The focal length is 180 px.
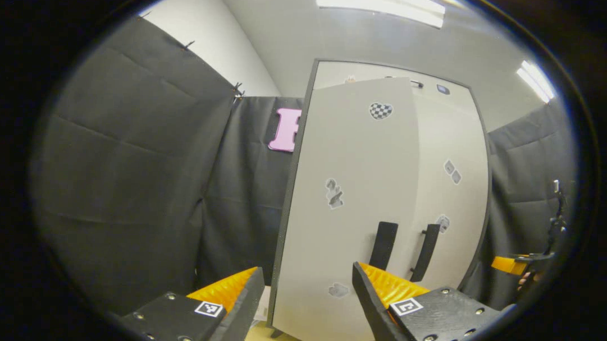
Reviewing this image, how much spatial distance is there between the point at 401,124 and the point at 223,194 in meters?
1.042

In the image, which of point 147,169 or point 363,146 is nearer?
point 363,146

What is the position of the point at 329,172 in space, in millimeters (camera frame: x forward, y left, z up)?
(357, -53, -4)

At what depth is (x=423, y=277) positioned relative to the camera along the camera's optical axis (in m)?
0.246

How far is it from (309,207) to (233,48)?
211.5 cm

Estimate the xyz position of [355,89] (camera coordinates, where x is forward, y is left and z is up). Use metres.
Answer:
(0.373, -0.122, 0.219)

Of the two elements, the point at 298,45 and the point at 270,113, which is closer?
the point at 270,113

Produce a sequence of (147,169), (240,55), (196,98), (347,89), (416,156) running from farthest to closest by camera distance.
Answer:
1. (240,55)
2. (196,98)
3. (147,169)
4. (347,89)
5. (416,156)

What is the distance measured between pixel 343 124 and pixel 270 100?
1.004m

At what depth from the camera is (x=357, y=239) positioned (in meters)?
0.298

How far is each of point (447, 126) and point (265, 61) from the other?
2.584 metres

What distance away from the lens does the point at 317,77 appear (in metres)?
0.456

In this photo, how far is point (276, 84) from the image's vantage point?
2624mm

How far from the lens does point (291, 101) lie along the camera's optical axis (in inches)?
46.12

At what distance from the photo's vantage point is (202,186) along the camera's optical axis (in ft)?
3.317

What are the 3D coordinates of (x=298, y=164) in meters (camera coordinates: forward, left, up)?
(0.399, 0.011, 0.015)

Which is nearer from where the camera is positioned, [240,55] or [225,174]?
[225,174]

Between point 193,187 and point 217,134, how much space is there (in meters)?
0.442

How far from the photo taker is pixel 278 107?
3.837 feet

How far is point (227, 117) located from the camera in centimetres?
120.0

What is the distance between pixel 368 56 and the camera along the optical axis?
172.2 cm

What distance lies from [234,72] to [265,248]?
190.0 centimetres

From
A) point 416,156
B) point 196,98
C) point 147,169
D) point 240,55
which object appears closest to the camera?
point 416,156
